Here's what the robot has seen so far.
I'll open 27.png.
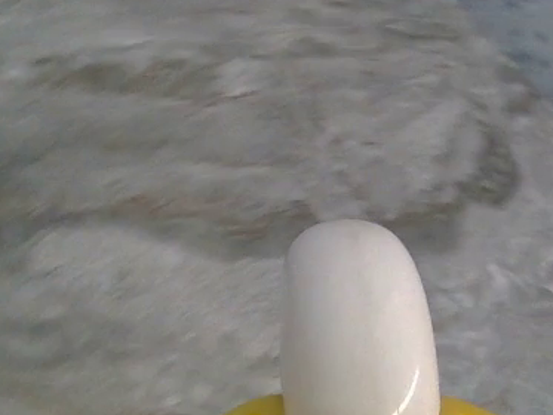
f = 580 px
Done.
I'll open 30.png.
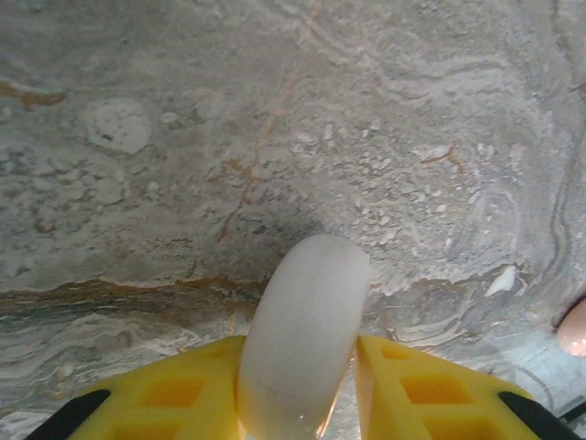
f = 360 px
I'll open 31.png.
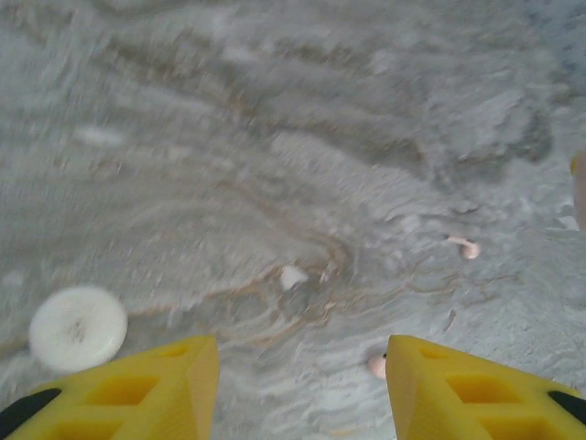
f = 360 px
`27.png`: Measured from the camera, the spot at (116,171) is 330 mm away.
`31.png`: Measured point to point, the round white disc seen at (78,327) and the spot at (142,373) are 164 mm apart.
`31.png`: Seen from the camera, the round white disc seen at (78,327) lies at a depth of 200 mm.
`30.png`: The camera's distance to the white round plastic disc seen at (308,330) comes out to 68 mm.
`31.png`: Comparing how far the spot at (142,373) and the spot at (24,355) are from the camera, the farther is the spot at (24,355).
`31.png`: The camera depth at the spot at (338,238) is 306 mm.
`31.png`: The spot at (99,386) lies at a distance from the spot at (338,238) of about 251 mm.
